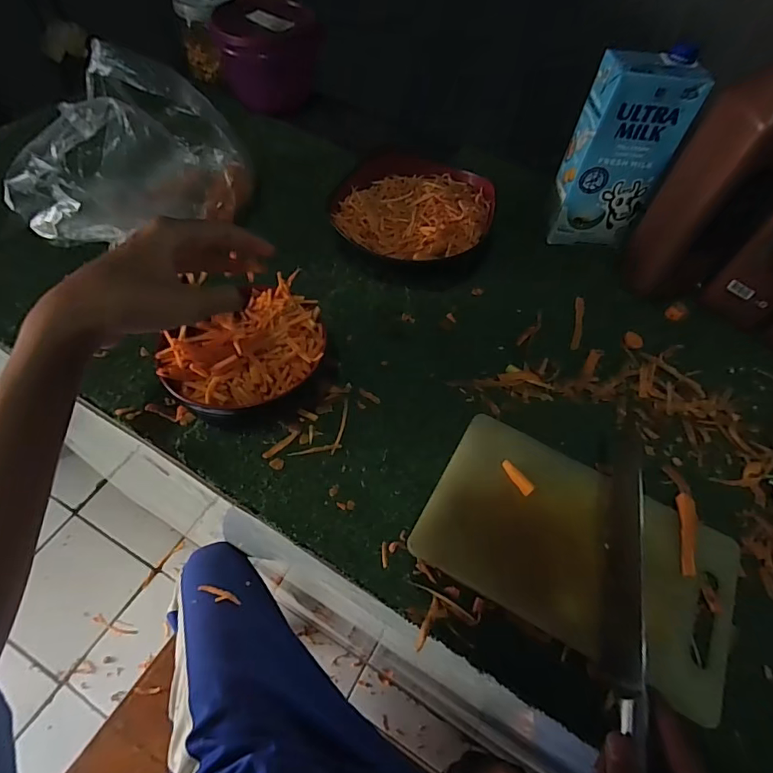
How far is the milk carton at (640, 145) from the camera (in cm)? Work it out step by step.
Edge pixels: (681, 45), (603, 245)
Physical span ≈ 24.5 cm
Span in the image = √((681 − 603)² + (245 − 45)²) = 215 px
Focal length ≈ 480 px
Depth = focal length × physical span / span in the image = 480 × 24.5 / 215 = 54.7 cm
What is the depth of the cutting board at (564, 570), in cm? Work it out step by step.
Edge pixels: (441, 474), (730, 647)
Physical span ≈ 27.4 cm
Span in the image = √((730 − 441)² + (647 − 474)²) = 337 px
Depth = focal length × physical span / span in the image = 480 × 27.4 / 337 = 39.0 cm
